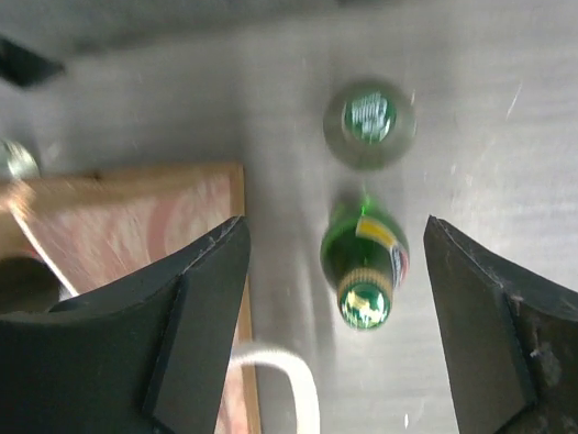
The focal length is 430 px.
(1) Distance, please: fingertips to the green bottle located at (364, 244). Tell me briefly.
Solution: The green bottle located at (364, 244) lies roughly 0.129 m from the fingertips.
